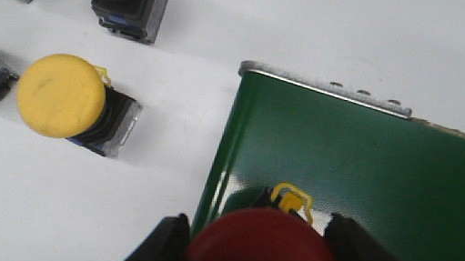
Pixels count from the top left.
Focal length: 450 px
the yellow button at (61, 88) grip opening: 37 mm
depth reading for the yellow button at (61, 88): 198 mm
